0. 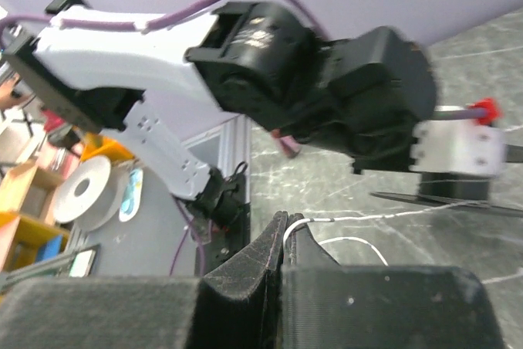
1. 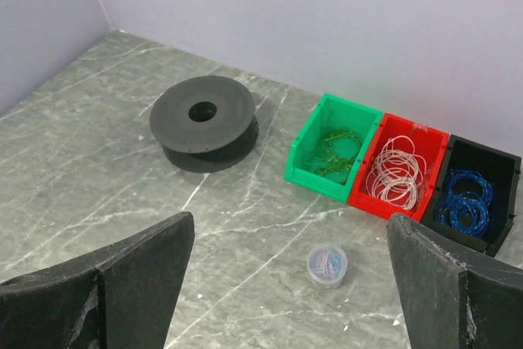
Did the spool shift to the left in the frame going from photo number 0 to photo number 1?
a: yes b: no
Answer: b
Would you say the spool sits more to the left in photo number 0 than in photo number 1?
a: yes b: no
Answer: a
